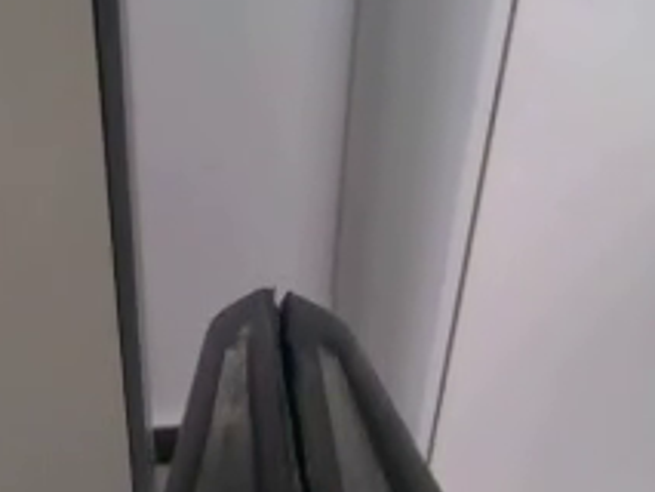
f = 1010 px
pixel (x=619, y=158) range from camera (cm) = 43.4
farther from lens, pixel (x=653, y=256) or pixel (x=515, y=38) = pixel (x=653, y=256)
real distance pixel (x=591, y=53) to pixel (x=653, y=256) (cm) = 10.8
viewer distance to pixel (x=613, y=352) (cm) = 49.6
depth of pixel (x=432, y=90) (cm) = 46.2
depth to pixel (x=475, y=345) (cm) = 47.9
pixel (x=619, y=158) to pixel (x=515, y=38) dist (cm) = 7.5
line length pixel (x=613, y=352) to pixel (x=475, y=345) (cm) = 6.9
